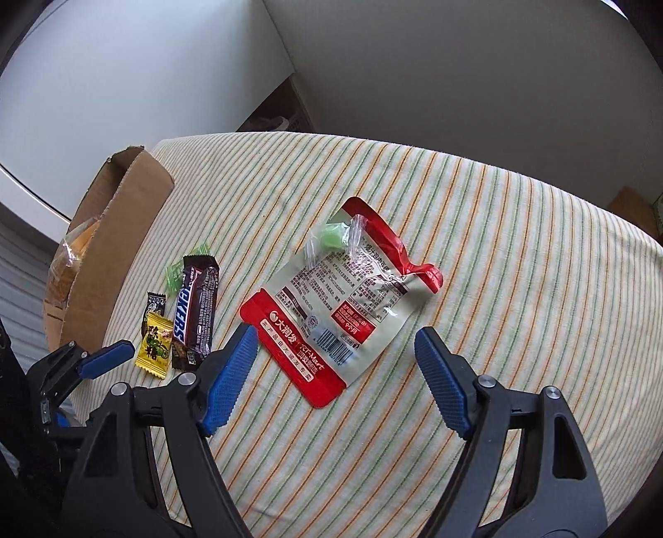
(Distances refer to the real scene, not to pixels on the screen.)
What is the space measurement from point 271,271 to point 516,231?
0.514 feet

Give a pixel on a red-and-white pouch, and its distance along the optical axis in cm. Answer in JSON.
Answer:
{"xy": [332, 308], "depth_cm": 13.0}

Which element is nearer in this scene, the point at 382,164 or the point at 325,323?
the point at 325,323

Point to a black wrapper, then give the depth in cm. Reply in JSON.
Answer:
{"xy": [154, 306], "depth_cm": 17.0}

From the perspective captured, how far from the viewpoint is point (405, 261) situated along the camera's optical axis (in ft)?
0.428

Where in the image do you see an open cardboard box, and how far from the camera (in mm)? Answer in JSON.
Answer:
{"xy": [119, 232], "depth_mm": 185}

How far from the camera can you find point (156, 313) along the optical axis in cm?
16.5

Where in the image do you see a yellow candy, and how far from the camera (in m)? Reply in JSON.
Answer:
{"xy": [156, 345], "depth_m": 0.149}

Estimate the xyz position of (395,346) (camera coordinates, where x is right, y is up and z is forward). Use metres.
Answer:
(0.032, -0.043, 0.122)

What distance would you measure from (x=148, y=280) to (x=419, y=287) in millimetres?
226

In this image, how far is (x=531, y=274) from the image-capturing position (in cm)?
11.5

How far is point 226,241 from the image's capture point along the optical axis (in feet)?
0.592

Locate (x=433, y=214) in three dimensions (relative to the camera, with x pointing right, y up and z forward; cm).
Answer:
(6.0, 2.9, 14.4)

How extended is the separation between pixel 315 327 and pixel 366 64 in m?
0.606

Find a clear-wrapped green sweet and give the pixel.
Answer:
(333, 239)

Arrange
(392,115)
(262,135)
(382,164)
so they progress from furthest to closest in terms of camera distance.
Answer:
(392,115) > (262,135) > (382,164)

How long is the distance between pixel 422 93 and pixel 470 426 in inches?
24.97

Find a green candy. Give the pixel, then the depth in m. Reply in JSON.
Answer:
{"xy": [176, 275], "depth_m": 0.177}

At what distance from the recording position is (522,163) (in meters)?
0.490

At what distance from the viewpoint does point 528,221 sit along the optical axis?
125mm

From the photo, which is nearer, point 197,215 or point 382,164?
point 382,164

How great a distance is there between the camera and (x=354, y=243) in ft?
0.434

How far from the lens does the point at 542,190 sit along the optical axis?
0.423ft
